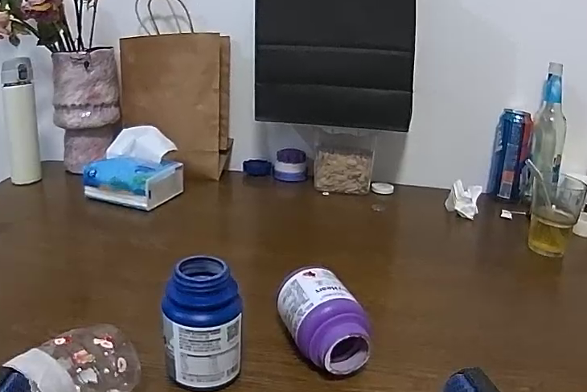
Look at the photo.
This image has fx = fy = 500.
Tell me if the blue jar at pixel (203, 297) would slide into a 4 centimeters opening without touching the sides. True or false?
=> false
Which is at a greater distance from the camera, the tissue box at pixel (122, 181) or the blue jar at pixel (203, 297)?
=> As for the tissue box at pixel (122, 181) and the blue jar at pixel (203, 297), the farther away is the tissue box.
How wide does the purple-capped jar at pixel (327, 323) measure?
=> To grasp the purple-capped jar at pixel (327, 323), the gripper must open about 6.1 centimeters.
